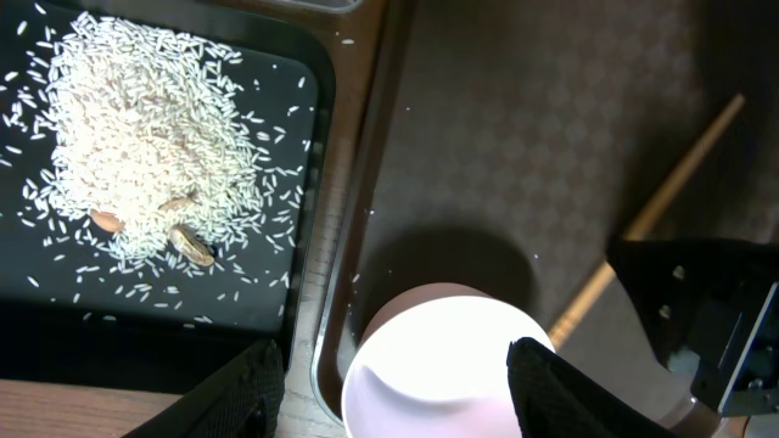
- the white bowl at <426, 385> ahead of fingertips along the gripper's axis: 113 millimeters
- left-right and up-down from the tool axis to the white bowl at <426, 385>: right: 23 millimeters and down: 138 millimeters
